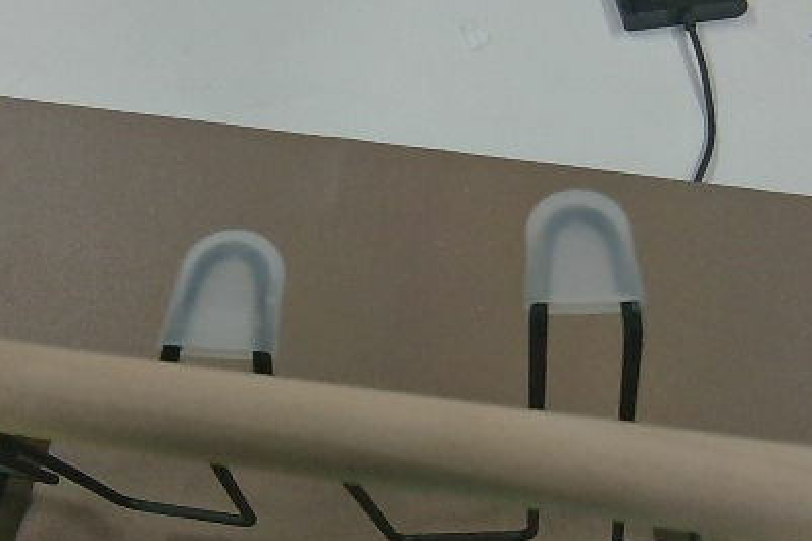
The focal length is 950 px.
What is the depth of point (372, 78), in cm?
55.1
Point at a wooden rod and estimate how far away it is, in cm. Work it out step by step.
Position in the image: (657, 476)
Edges: (331, 476), (343, 387)
Apparent size = √((343 − 331)² + (476 − 387)²) = 90 px
True size ≈ 1.3 cm
Distance from the camera = focal length × true size ÷ apparent size = 950 × 1.3 ÷ 90 = 13.7 cm
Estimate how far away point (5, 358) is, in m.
0.140
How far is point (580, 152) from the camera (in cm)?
51.5
